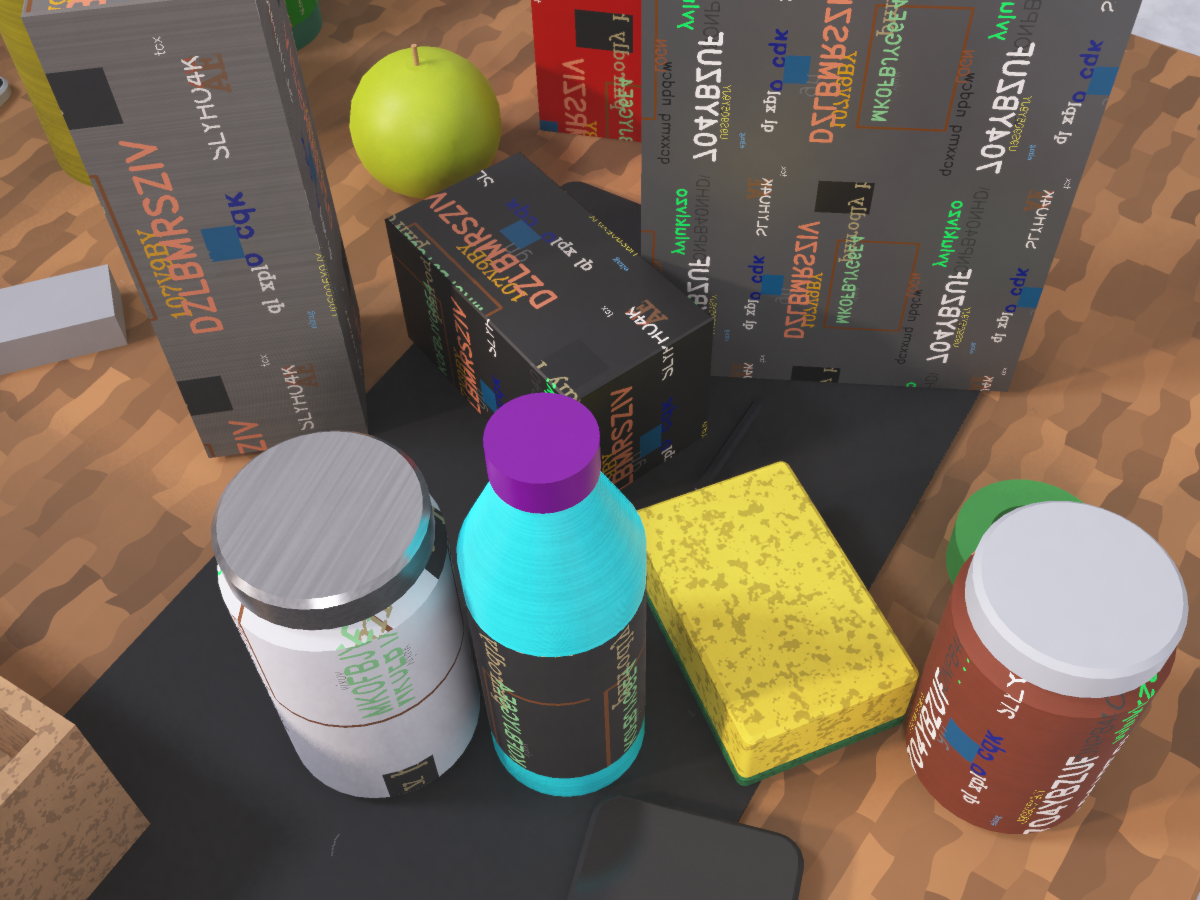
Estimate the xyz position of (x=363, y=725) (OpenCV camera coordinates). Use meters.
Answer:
(-0.072, 0.084, 0.396)

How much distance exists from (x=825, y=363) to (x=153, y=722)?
0.300m

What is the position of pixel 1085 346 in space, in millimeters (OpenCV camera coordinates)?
(214, -46, 570)

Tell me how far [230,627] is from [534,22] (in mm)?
321

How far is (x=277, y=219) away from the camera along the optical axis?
1.465ft

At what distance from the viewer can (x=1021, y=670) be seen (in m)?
0.360

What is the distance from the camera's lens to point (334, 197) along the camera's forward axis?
0.642 m

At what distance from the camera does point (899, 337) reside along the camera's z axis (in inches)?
20.86

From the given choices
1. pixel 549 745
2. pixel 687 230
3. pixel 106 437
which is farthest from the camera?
pixel 106 437

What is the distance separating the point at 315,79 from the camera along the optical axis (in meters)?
0.703

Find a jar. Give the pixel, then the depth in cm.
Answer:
(1043, 664), 35.2 cm

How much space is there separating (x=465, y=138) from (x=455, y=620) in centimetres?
28.0

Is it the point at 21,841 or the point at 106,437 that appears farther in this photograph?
the point at 106,437

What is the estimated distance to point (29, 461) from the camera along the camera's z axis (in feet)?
1.782

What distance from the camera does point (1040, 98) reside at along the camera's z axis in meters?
0.434

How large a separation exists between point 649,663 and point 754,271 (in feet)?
0.520

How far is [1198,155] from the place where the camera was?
647 mm

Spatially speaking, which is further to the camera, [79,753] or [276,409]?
[276,409]
